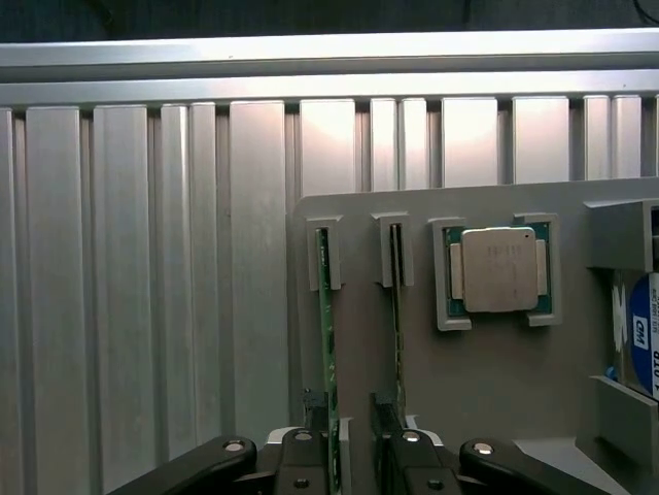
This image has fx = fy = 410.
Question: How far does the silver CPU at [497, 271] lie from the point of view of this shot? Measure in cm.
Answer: Approximately 20.7 cm.

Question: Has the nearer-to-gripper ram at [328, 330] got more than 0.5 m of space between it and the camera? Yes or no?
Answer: no

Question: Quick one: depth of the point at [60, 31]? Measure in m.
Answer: Roughly 1.085 m.

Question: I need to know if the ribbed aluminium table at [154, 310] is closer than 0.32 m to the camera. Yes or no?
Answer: yes

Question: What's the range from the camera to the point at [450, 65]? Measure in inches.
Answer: The point at [450, 65] sits about 9.0 in away.

